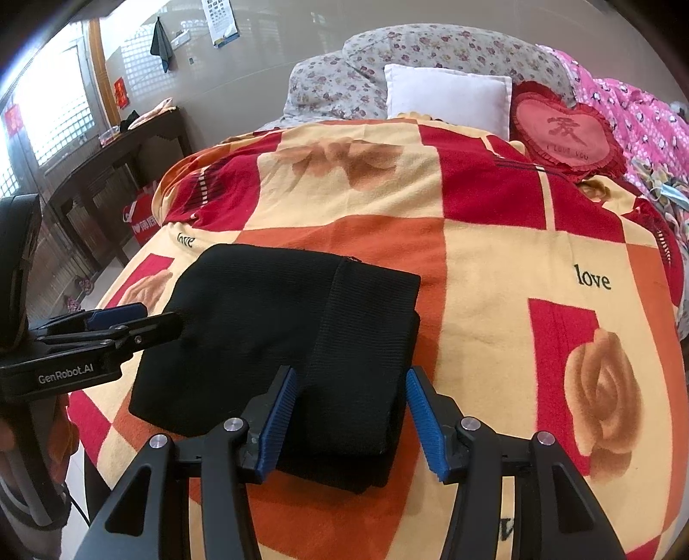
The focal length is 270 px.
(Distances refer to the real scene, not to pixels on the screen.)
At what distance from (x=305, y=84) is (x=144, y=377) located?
3.385 ft

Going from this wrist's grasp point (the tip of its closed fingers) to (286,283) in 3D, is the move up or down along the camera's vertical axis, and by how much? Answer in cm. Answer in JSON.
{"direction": "up", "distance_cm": 5.1}

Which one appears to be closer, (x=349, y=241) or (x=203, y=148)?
(x=349, y=241)

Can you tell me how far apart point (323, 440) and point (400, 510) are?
73 mm

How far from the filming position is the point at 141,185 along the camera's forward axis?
65.58 inches

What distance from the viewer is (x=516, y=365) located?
0.165m

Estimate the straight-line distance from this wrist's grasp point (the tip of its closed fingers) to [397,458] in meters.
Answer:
0.065

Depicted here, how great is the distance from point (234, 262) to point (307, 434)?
0.132 m

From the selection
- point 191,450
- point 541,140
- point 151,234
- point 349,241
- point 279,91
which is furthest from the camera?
point 151,234

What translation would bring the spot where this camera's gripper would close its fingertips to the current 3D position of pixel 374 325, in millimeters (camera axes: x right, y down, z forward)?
(14, -26, 13)

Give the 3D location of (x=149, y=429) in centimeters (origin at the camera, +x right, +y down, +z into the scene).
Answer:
(-16.9, 10.6, 16.4)

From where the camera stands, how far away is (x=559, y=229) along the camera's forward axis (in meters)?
0.221

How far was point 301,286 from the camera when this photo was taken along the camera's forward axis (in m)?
0.163

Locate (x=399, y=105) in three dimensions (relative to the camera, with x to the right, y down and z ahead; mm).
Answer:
(156, -583, 603)

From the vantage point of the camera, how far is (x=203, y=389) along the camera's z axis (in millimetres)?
144

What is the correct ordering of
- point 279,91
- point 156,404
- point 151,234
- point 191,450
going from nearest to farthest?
point 191,450 < point 156,404 < point 279,91 < point 151,234

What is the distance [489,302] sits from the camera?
20.3 cm

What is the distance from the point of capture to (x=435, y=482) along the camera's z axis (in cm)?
12.8

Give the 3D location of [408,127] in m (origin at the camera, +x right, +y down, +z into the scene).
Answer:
(0.112, -0.320, 0.391)

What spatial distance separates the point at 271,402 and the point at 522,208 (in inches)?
12.11

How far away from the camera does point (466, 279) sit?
221 millimetres

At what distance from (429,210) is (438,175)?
0.149 ft

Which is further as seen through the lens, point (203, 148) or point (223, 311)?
point (203, 148)

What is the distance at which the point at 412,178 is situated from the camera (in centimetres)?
27.5

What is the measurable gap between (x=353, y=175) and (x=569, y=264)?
10.84 inches

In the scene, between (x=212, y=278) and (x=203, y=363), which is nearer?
(x=203, y=363)

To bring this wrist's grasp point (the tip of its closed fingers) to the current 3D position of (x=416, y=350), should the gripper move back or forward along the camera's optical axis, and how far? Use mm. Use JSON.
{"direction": "forward", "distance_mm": 57}
